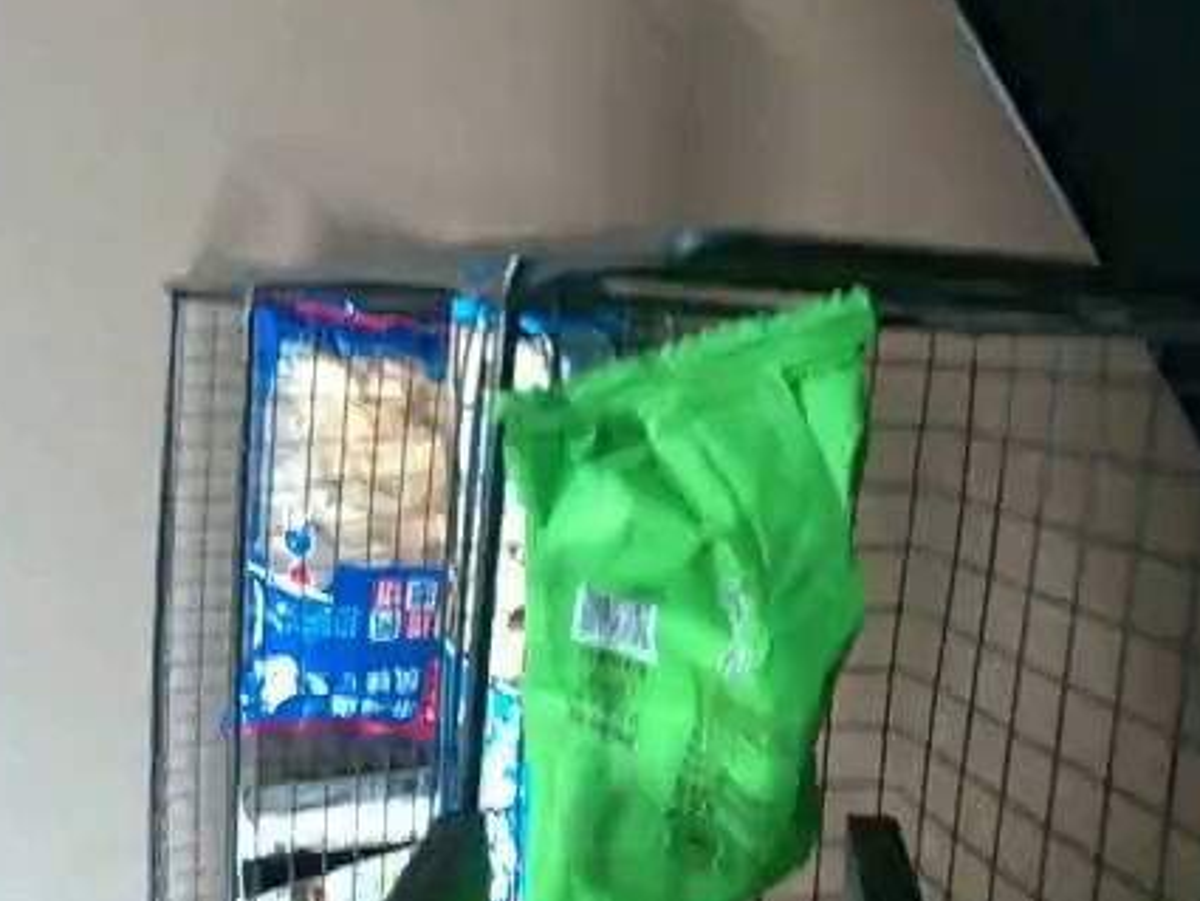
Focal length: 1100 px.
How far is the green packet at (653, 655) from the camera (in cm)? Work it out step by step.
Real span ~ 4.9 cm
Edges: (526, 662), (848, 646)
Span in the image = sqrt((848 - 526)**2 + (662 - 646)**2) = 322 px
Distance = focal length * real span / span in the image = 1100 * 4.9 / 322 = 16.7 cm
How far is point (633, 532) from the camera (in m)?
0.158
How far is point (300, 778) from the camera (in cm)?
52.1
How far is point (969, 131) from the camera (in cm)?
61.1
